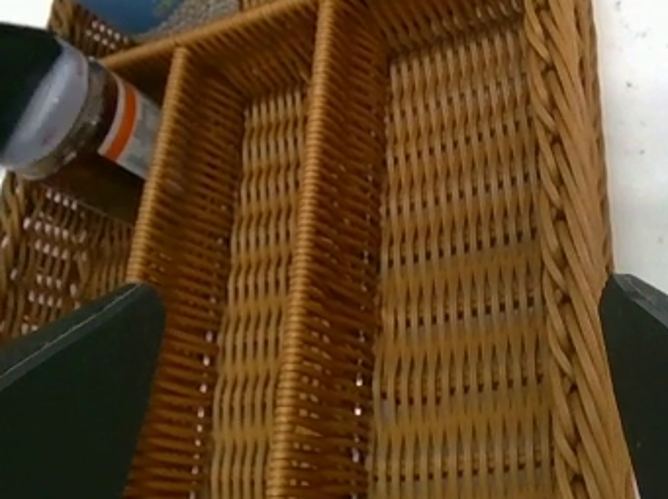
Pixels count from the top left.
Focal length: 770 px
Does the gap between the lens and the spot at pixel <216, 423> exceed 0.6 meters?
No.
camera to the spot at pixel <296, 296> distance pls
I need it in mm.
271 millimeters.
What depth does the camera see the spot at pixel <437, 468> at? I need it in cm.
27.6 centimeters.
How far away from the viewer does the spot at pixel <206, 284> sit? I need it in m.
0.359 meters.
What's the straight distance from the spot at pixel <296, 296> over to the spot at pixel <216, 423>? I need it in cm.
10.0 centimeters.
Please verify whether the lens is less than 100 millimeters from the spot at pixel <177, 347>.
No.
